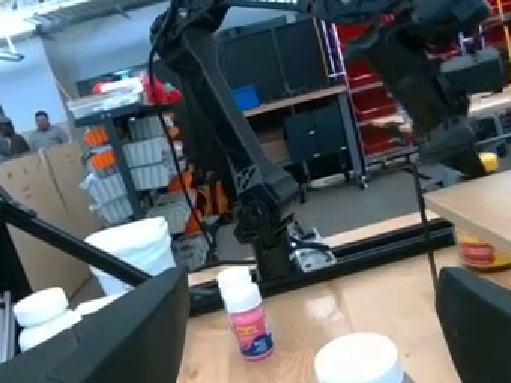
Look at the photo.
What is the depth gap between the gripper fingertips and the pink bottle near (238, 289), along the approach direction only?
36.6 cm ahead.
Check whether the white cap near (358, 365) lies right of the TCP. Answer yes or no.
Yes.
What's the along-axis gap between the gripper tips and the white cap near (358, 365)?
Looks like 13.0 cm.
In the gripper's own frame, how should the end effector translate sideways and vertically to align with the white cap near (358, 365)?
Go 4.2 cm right and 12.9 cm down.
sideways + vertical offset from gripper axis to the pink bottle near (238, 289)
Move 4.1 cm left and 21.8 cm down.
